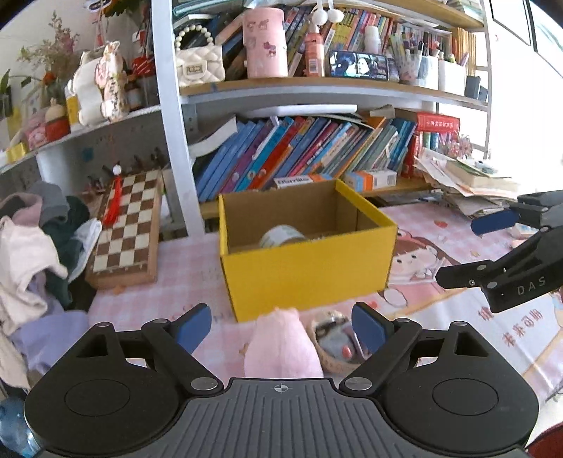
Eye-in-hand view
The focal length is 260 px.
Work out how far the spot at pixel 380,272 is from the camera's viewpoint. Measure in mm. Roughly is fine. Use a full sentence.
The spot at pixel 380,272 lies at roughly 375mm from the camera.
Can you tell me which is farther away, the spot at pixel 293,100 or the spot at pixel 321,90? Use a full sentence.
Between the spot at pixel 293,100 and the spot at pixel 321,90, the greater distance from the camera belongs to the spot at pixel 293,100.
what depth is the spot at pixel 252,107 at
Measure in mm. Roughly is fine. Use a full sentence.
Along the camera's viewing axis, the spot at pixel 252,107 is 716mm out.
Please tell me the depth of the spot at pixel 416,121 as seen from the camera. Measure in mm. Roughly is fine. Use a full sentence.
The spot at pixel 416,121 is at a depth of 688mm.
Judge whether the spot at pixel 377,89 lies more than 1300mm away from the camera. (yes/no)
No
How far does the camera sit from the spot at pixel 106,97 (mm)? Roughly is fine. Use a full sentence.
The z-distance from the camera to the spot at pixel 106,97 is 361mm.
